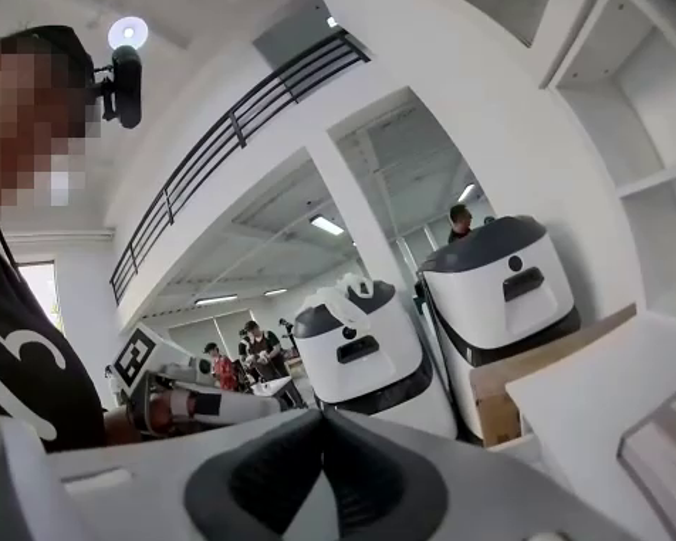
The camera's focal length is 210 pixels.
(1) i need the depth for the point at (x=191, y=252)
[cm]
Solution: 239.8 cm.
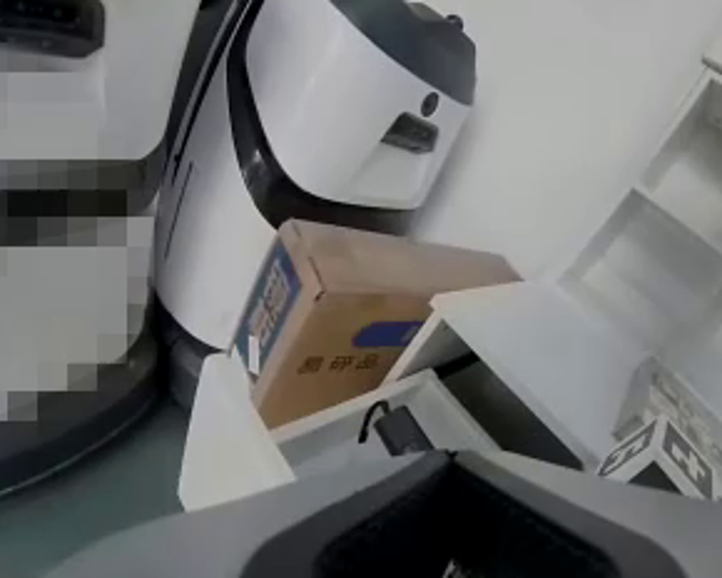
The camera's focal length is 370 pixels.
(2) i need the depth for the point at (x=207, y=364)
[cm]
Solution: 25.1 cm.
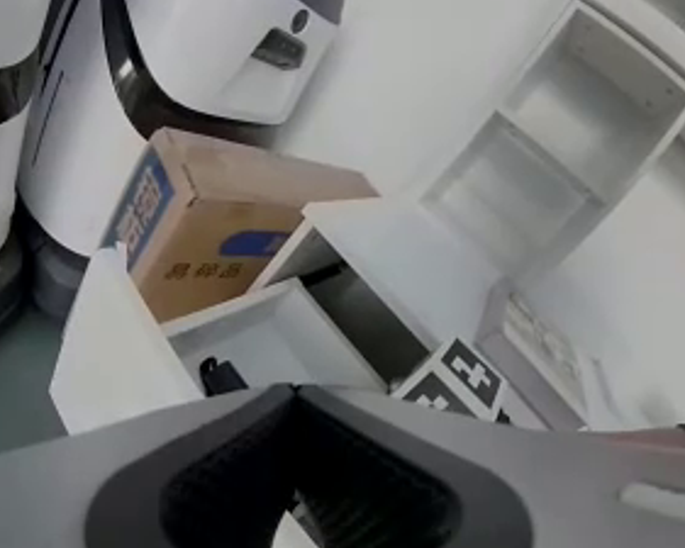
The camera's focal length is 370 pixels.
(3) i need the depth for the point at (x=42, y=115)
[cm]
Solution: 58.5 cm.
